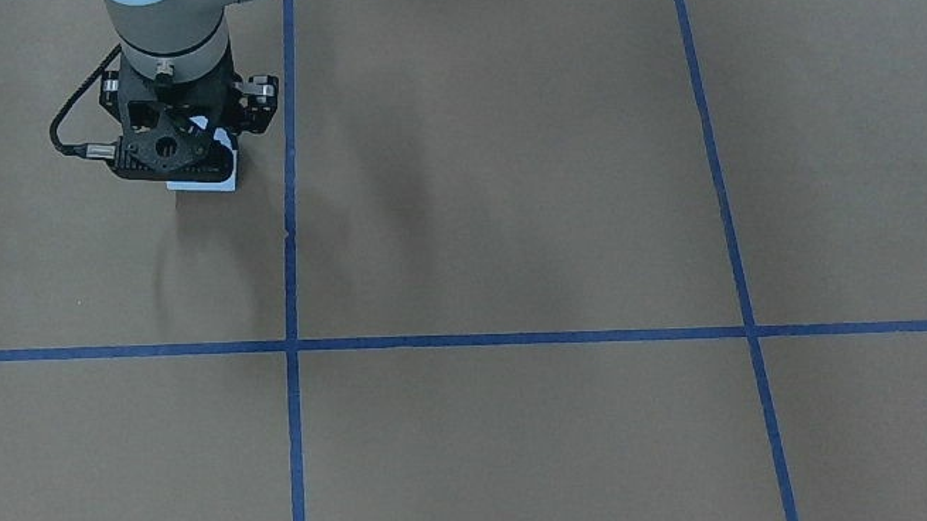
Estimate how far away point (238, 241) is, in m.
0.876
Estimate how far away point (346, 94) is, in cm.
93.9
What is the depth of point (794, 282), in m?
0.882
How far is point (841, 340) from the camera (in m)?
0.858
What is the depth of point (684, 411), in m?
0.824
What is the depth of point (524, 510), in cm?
78.6
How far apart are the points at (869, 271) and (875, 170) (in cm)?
10.8
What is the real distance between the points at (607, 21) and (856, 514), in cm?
50.7
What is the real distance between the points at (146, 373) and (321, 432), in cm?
15.5
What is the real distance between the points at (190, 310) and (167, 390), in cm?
7.1
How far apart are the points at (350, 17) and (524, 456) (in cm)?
45.6
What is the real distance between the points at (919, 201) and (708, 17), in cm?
26.9
